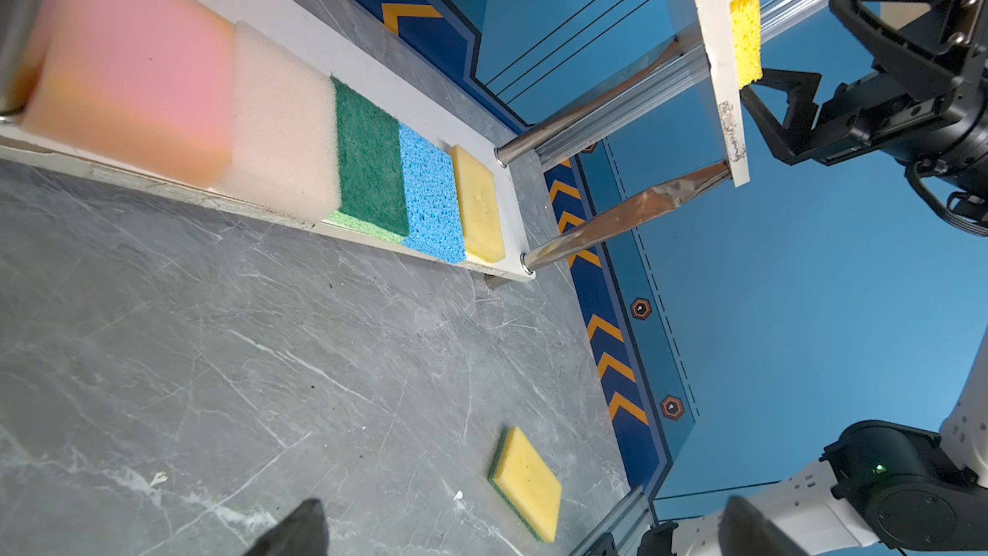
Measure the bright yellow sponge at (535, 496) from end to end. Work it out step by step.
Physical size ≈ 12.1 cm
Endpoints: (499, 447), (557, 525)
Size in pixels = √((557 − 499)² + (525 − 447)²) = 97 px
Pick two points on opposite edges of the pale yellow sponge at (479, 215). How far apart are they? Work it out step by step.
Physical size ≈ 12.2 cm
Endpoints: (470, 154), (487, 261)
Size in pixels = √((487 − 470)² + (261 − 154)²) = 108 px
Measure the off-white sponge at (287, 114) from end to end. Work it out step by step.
Physical size ≈ 11.3 cm
Endpoints: (274, 211), (296, 56)
Size in pixels = √((296 − 274)² + (211 − 56)²) = 157 px
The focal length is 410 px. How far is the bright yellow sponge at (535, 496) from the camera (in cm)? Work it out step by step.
Depth = focal length × physical size / size in pixels = 410 × 12.1 / 97 = 51.1 cm
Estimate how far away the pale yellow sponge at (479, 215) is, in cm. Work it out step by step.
Depth = focal length × physical size / size in pixels = 410 × 12.2 / 108 = 46.3 cm
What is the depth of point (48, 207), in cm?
22.7
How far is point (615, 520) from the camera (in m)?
0.672
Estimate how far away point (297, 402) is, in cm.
30.8
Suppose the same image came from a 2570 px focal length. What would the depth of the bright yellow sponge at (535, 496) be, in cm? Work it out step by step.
Depth = focal length × physical size / size in pixels = 2570 × 12.1 / 97 = 320.6 cm
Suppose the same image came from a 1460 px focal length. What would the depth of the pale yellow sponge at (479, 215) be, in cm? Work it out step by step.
Depth = focal length × physical size / size in pixels = 1460 × 12.2 / 108 = 164.9 cm
